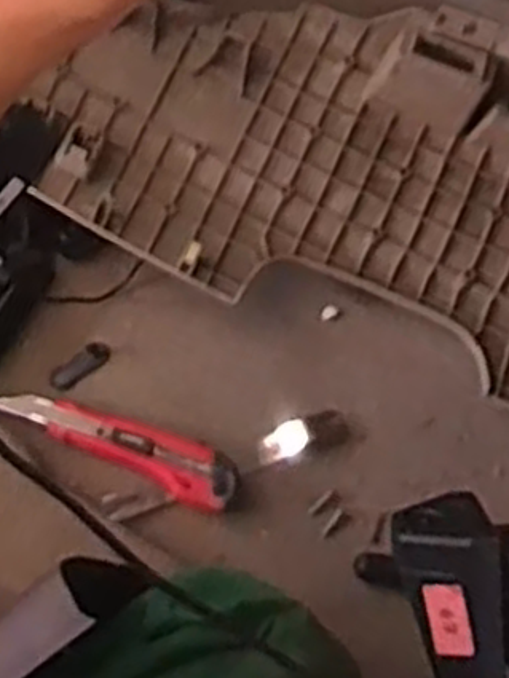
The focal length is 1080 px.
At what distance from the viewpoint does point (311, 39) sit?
0.82 meters

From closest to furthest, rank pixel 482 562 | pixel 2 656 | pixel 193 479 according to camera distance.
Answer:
pixel 482 562
pixel 2 656
pixel 193 479

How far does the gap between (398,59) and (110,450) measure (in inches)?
14.01

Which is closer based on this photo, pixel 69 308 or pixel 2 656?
pixel 2 656

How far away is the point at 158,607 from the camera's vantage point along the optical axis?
0.59m

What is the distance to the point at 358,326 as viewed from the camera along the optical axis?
83.2cm

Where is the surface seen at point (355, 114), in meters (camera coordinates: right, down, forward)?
(0.077, -0.173, 0.829)

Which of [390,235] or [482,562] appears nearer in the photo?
[482,562]

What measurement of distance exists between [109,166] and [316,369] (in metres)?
0.22

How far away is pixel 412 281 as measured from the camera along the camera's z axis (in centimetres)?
82.1

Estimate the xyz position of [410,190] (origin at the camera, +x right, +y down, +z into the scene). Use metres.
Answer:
(0.117, -0.112, 0.819)

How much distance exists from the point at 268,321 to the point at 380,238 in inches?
4.12

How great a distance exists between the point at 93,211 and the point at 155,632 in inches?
12.40

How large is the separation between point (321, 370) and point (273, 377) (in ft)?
0.12

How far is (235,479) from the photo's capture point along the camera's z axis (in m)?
0.76

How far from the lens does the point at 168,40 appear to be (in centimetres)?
81.0

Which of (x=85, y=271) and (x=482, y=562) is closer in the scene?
(x=482, y=562)

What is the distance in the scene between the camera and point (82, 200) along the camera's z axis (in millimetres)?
765

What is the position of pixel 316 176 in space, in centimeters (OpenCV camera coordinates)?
(4.7, -12.4, 81.8)

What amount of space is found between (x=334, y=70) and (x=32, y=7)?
1.906 ft

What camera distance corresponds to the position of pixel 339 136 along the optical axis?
82.7 cm

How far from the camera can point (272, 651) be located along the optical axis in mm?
589

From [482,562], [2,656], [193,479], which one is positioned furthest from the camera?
[193,479]
